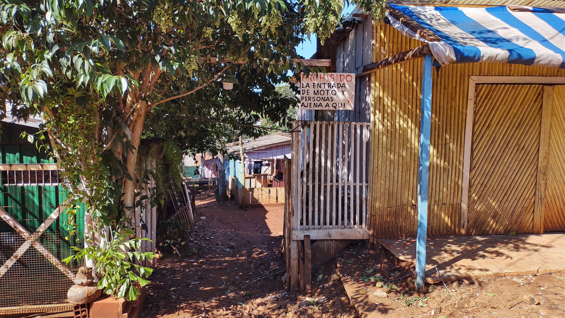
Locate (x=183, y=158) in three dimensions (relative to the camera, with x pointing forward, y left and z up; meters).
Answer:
(6.75, 1.88, 0.01)

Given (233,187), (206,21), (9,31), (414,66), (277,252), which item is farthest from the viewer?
(233,187)

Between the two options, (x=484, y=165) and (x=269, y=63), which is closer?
(x=269, y=63)

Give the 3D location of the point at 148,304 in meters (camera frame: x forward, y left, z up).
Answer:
(4.93, 1.85, -2.01)

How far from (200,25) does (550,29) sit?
15.7ft

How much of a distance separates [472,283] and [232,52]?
13.0 feet

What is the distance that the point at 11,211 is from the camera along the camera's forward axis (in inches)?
183

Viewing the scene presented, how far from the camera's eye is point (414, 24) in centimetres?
447

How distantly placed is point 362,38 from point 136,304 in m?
5.16

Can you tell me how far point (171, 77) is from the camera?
417 centimetres

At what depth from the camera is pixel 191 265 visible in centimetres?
702

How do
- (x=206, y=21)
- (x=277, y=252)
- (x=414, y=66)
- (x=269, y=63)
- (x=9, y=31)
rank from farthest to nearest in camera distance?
(x=277, y=252)
(x=414, y=66)
(x=269, y=63)
(x=206, y=21)
(x=9, y=31)

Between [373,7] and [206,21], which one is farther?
[373,7]

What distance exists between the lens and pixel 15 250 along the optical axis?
14.7 feet

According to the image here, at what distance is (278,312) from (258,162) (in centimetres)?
1613

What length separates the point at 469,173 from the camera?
18.6 feet

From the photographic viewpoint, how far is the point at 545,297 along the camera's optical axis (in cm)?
383

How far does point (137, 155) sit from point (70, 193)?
1.10 meters

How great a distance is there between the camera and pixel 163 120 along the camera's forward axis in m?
7.20

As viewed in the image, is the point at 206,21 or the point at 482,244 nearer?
the point at 206,21

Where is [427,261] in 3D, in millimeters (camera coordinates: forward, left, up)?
(4680, -1901, -1348)

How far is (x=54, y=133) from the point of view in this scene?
397 cm

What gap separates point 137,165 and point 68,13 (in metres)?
2.65
